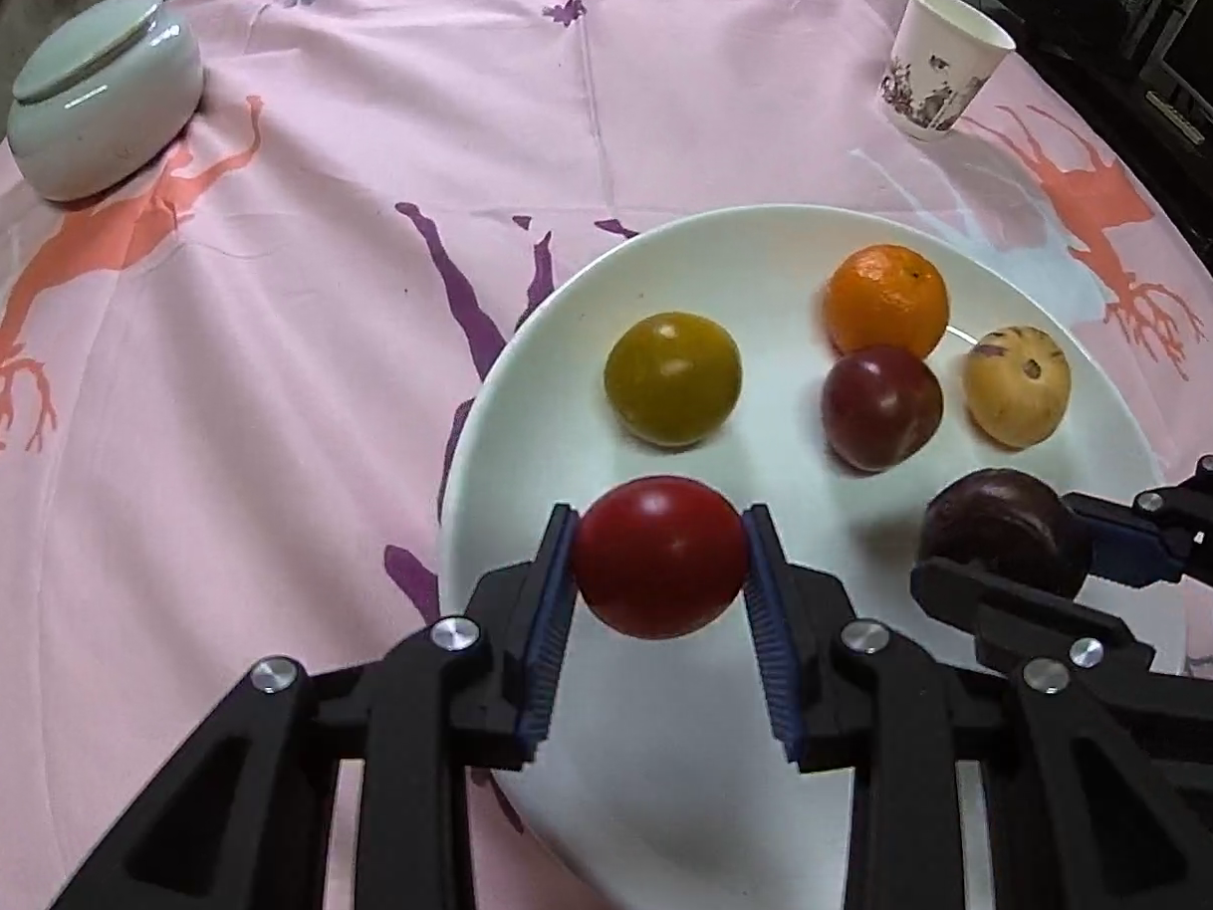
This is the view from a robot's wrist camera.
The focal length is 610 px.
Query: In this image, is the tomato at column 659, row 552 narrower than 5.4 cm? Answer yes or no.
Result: yes
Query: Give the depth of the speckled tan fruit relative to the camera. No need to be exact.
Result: 20 cm
